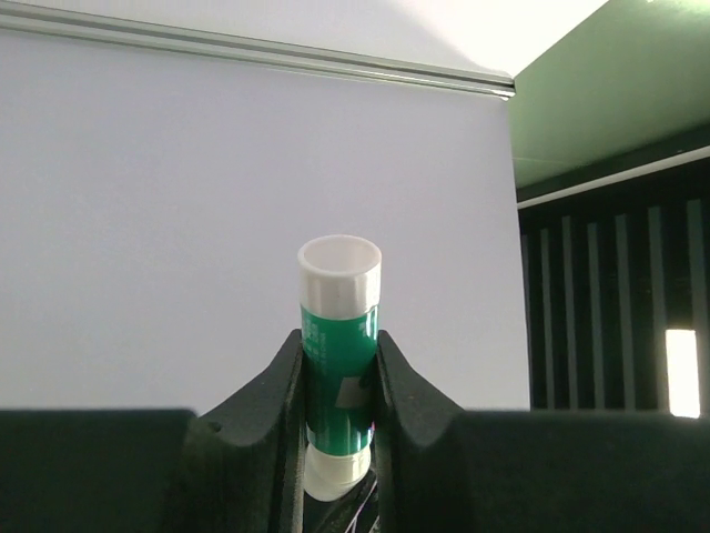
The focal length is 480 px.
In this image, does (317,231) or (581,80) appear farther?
(581,80)

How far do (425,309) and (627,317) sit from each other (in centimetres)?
206.6

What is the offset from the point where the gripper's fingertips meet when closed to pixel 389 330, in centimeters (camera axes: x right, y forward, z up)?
(6.2, 65.8, -8.7)

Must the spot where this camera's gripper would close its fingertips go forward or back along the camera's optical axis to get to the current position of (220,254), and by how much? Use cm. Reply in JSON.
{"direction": "forward", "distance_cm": 57.9}

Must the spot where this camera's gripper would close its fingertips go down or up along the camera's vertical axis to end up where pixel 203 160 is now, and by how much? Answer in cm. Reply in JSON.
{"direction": "up", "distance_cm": 18.3}

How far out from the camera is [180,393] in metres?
0.694

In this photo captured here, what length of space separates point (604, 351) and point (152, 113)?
256.9 cm

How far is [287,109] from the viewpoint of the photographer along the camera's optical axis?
0.780 m

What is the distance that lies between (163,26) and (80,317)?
438 mm

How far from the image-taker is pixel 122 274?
679mm

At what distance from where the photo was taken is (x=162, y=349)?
27.18 inches

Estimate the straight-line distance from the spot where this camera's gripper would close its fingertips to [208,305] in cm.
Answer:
60.9

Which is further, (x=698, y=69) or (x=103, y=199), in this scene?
(x=698, y=69)

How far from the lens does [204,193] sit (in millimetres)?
727

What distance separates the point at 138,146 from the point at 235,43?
0.717 ft

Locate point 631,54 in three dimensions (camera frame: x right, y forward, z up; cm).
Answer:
(78.8, 135.9, 60.2)

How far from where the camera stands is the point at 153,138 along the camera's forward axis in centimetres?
70.7

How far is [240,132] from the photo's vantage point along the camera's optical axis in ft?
2.466

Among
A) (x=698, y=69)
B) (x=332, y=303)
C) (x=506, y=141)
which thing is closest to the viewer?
(x=332, y=303)

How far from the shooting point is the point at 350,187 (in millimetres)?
805

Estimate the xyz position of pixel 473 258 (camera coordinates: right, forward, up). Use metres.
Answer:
(0.215, 0.872, 0.015)

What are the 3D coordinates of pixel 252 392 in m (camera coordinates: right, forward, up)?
(-0.020, 0.092, -0.024)

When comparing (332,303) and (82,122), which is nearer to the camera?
(332,303)

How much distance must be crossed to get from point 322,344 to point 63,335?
26.33 inches

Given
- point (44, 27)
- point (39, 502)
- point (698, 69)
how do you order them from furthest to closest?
point (698, 69) → point (44, 27) → point (39, 502)

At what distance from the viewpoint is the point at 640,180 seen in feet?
7.068

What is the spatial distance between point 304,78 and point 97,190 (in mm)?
369
